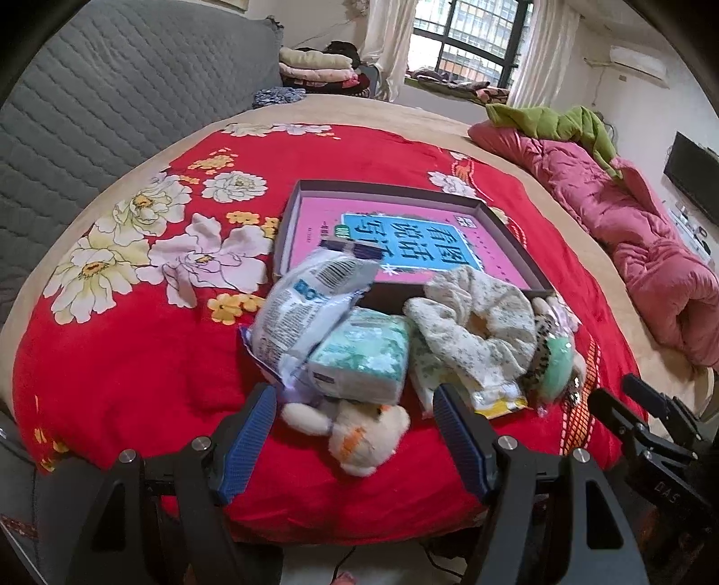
Between the floral scrunchie @ (476, 323) and the open box @ (503, 228), the one that lies farther from the camera is the open box.
From where the picture was taken, the crinkly bag @ (306, 310) is about 16.6 cm away.
The point at (291, 504) lies at roughly 14.2 cm from the camera.
Measured from the camera, the red blanket @ (135, 381) is 16.3 cm away.
